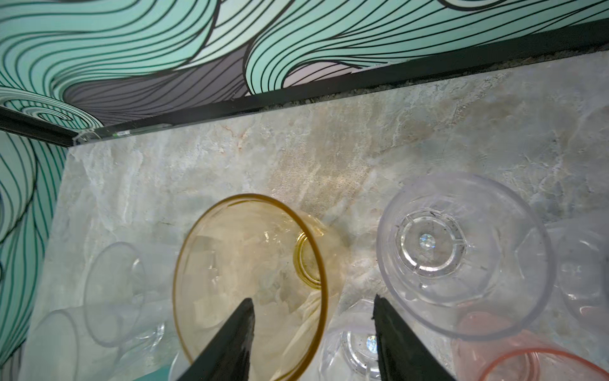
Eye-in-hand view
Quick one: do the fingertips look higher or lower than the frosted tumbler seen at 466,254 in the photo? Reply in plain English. In the photo, the fingertips appear lower than the frosted tumbler seen at 466,254.
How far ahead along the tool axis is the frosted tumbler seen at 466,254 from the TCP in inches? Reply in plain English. The approach depth from the fingertips to the frosted tumbler seen at 466,254 is about 3.2 in.
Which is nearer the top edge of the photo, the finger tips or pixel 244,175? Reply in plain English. Pixel 244,175 is nearer the top of the photo than the finger tips.
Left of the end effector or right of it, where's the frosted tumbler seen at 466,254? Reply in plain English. To bring the tool in line with the frosted tumbler seen at 466,254, nudge it right.
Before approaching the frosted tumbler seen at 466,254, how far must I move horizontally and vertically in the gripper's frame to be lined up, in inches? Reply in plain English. Aligning the claw with the frosted tumbler seen at 466,254 in the end effector's frame takes 5.4 in right and 1.9 in down.
